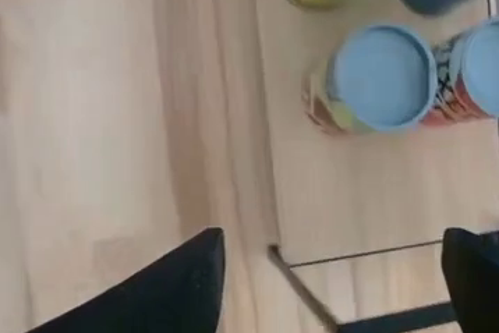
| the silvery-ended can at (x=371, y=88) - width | 6.1 centimeters. |
